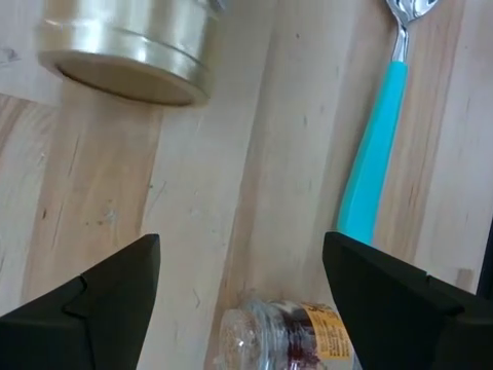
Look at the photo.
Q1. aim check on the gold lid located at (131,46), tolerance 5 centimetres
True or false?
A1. False.

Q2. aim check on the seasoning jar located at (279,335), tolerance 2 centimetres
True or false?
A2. False.

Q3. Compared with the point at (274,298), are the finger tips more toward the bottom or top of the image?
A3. Top.

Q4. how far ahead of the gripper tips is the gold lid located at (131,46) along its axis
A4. 1.5 centimetres.

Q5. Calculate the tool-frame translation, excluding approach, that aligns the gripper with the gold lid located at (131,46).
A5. Left 3.6 centimetres and up 6.1 centimetres.

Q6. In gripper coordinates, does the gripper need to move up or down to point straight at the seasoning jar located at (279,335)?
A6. Down.

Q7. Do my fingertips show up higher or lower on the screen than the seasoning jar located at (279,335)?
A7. Higher.

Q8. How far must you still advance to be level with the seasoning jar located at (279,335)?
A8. 1.4 centimetres.

